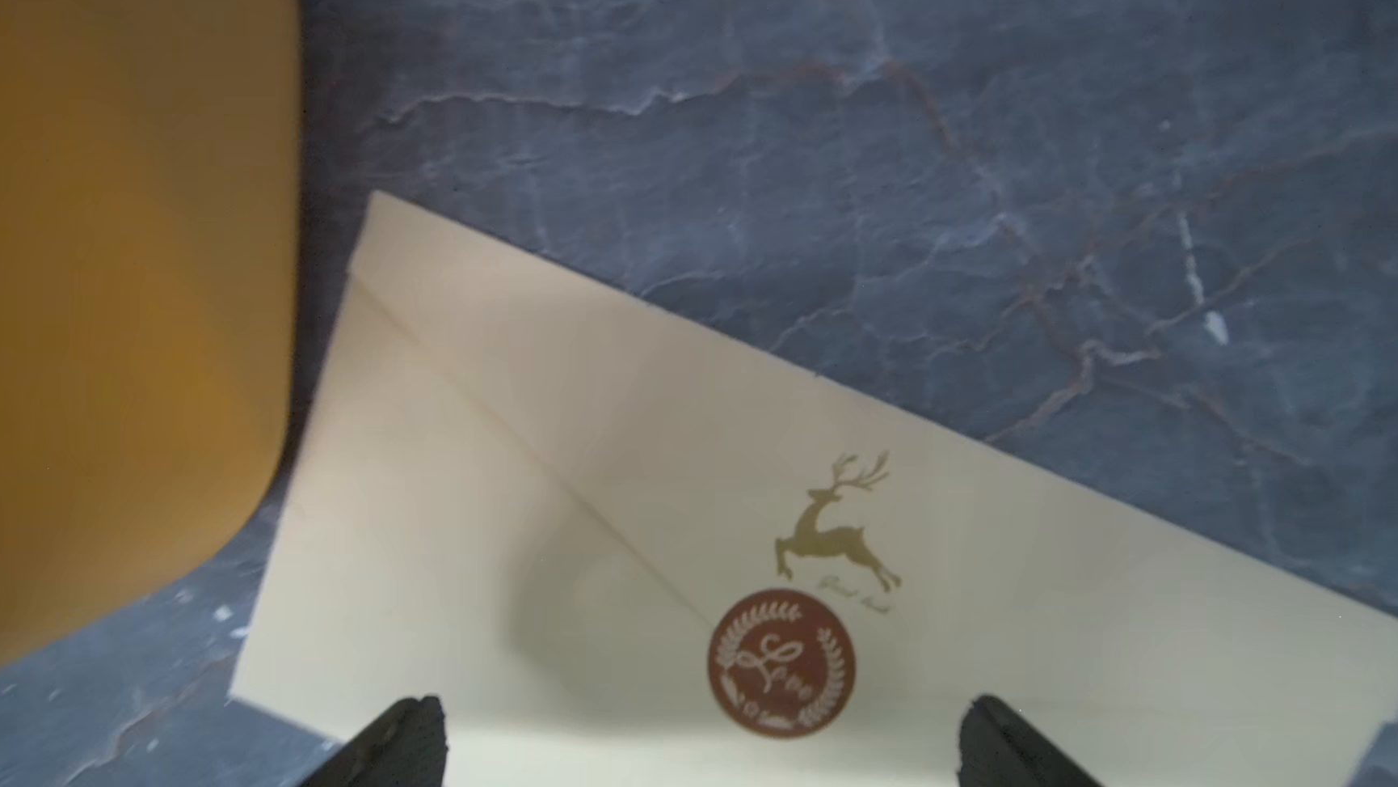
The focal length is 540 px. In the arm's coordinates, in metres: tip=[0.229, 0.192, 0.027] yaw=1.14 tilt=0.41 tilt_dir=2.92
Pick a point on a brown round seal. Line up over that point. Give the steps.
Brown round seal: at (782, 655)
Where the gripper would land: (711, 668)
Gap right in the image ≈ 0.014 m
Gap up in the image ≈ 0.003 m
Image right, in the arm's axes = (cos(yaw), sin(yaw)) = (cos(1.14), sin(1.14)) = (0.418, 0.909)
Image up, in the arm's axes = (-sin(yaw), cos(yaw)) = (-0.909, 0.418)
Move = gap right · image right + gap up · image up = 0.014 · (0.418, 0.909) + 0.003 · (-0.909, 0.418) = (0.003, 0.014) m
New position = tip + move = (0.229, 0.192) + (0.003, 0.014) = (0.232, 0.206) m
Distance to move = √(0.003² + 0.014²) = 0.014 m
Lined up already (within 0.02 m)? 0.014 < 0.02, so yes
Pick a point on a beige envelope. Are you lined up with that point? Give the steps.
Beige envelope: at (566, 470)
Where the gripper would land: (711, 668)
Gap right in the image ≈ -0.031 m
Gap up in the image ≈ 0.039 m
Image right, in the arm's axes = (cos(yaw), sin(yaw)) = (cos(1.14), sin(1.14)) = (0.418, 0.909)
Image up, in the arm's axes = (-sin(yaw), cos(yaw)) = (-0.909, 0.418)
Move = gap right · image right + gap up · image up = -0.031 · (0.418, 0.909) + 0.039 · (-0.909, 0.418) = (-0.048, -0.012) m
New position = tip + move = (0.229, 0.192) + (-0.048, -0.012) = (0.181, 0.180) m
Distance to move = √((-0.048)² + (-0.012)²) = 0.049 m
Lined up (within 0.02 m)? 0.049 ≥ 0.02, so no
